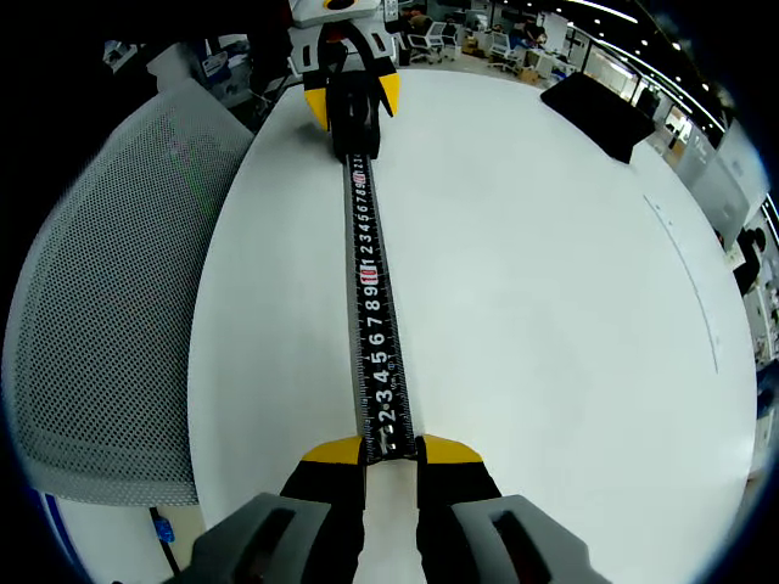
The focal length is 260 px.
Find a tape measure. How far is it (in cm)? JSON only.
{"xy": [377, 359], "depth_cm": 12.7}
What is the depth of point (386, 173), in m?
0.194
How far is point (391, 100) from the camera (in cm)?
19.1
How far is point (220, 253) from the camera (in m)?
0.172
